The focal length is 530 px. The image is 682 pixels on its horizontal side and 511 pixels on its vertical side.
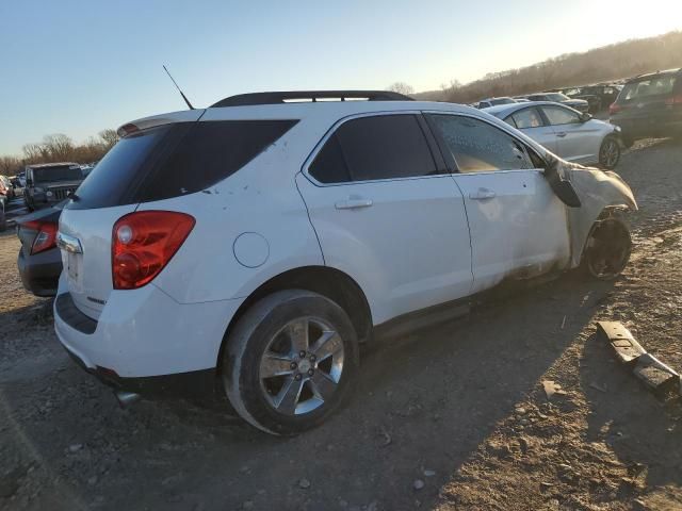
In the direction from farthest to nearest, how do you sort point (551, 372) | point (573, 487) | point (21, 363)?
point (21, 363)
point (551, 372)
point (573, 487)

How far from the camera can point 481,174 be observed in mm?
3738

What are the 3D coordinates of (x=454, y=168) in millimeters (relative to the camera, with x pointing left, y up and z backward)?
(-775, 593, -3600)

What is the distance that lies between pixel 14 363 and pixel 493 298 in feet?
12.9

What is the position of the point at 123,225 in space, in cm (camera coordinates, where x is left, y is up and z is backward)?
(104, 14, -251)

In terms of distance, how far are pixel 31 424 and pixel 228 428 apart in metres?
1.33

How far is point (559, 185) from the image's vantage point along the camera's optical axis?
4.18 metres

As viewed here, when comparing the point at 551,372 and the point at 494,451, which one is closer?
the point at 494,451

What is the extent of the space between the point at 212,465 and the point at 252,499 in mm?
397

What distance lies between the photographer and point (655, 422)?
9.19ft

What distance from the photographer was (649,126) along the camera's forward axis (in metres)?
12.5

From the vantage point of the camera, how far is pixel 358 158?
3.18 meters

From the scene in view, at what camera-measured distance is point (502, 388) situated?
3.28m

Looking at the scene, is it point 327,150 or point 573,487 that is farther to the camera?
point 327,150

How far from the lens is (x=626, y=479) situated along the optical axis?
7.93ft

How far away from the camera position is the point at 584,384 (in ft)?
10.6

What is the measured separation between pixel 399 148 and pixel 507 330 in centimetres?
170

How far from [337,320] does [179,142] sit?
1282mm

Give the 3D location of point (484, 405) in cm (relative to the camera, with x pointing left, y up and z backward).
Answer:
(-85, -89, -312)

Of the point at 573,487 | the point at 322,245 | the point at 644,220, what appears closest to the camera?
the point at 573,487

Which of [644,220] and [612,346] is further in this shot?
[644,220]

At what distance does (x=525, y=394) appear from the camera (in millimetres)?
3180

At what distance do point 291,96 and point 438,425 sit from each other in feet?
7.00
